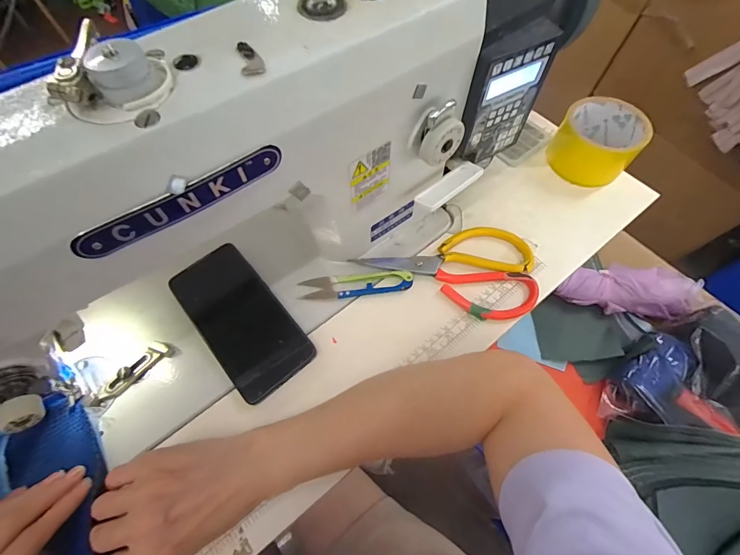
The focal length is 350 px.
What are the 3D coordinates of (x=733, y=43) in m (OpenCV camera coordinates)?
(0.771, -0.497, 0.733)

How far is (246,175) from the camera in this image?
20.9cm

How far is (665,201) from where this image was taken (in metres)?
0.969

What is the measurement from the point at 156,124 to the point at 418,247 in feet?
0.916

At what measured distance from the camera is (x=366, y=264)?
380 millimetres

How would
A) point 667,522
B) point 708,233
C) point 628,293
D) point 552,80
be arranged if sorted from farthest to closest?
point 552,80
point 708,233
point 628,293
point 667,522

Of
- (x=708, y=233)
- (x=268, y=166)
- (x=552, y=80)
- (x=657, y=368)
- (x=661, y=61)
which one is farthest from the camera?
(x=552, y=80)

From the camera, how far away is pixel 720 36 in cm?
74.2

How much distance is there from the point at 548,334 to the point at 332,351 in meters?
0.410

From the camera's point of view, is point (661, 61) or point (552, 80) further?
point (552, 80)

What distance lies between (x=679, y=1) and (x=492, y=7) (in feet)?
2.918

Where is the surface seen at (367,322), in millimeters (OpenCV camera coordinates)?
(-2, 46, 353)

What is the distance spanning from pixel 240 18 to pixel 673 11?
104.3cm

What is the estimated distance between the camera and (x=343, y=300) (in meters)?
0.365

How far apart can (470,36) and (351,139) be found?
0.364 feet

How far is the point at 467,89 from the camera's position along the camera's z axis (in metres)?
0.282

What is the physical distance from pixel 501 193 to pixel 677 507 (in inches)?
17.86

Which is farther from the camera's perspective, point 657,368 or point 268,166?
point 657,368

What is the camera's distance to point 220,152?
0.625 feet

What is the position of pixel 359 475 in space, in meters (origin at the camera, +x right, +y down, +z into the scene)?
(-0.014, 0.266, 0.465)

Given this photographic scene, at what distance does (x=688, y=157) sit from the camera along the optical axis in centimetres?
88.8

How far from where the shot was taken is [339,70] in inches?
8.11

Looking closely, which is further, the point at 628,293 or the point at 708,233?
the point at 708,233
